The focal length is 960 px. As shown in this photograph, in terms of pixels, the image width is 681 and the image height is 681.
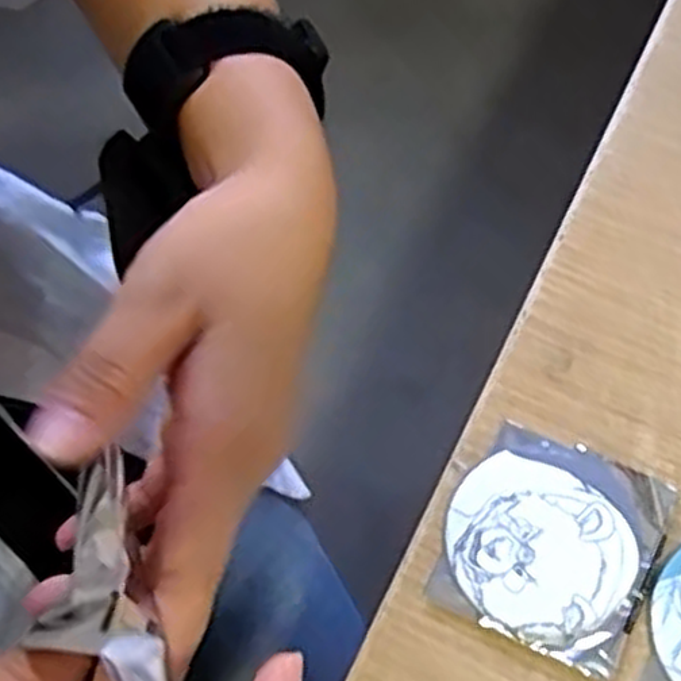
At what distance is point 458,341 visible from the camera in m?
1.151

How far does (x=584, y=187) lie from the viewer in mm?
371

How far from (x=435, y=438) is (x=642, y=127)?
2.429ft

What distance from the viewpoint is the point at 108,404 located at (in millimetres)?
231

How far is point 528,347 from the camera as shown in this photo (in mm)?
344

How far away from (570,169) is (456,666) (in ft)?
3.250

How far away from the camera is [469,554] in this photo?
306 millimetres

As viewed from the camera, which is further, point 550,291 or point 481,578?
point 550,291

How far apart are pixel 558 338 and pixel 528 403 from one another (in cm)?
2.9

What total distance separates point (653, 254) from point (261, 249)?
0.547 ft

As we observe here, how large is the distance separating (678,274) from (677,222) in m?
0.022

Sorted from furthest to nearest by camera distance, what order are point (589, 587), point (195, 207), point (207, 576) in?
1. point (589, 587)
2. point (195, 207)
3. point (207, 576)

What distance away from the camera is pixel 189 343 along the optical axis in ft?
0.800

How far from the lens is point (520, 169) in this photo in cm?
123.3

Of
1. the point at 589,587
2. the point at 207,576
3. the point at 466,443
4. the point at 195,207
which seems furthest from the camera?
the point at 466,443

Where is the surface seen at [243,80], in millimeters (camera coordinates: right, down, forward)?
(-29, -80, 310)

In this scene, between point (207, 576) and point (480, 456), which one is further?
point (480, 456)

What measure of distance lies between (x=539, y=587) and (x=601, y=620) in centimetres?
2.2

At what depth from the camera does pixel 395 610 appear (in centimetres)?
30.7

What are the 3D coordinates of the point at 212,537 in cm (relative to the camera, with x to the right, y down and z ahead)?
(-3.2, 4.9, 24.3)

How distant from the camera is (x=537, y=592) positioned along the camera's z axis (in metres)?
0.297

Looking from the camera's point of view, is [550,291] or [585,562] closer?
[585,562]

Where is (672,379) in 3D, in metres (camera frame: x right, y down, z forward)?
(0.119, 0.014, 0.336)
